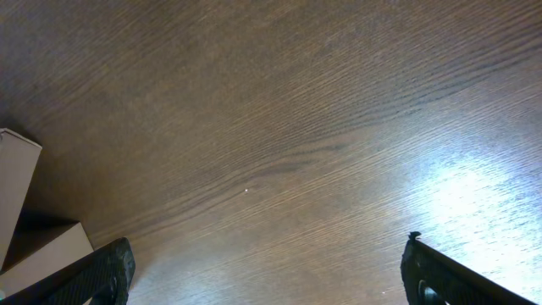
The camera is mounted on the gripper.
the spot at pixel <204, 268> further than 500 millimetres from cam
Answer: Nope
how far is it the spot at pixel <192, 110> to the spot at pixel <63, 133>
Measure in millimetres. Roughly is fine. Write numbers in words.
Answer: One hundred sixty millimetres
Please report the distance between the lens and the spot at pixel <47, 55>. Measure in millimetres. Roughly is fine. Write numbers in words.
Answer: Two hundred eighty-four millimetres
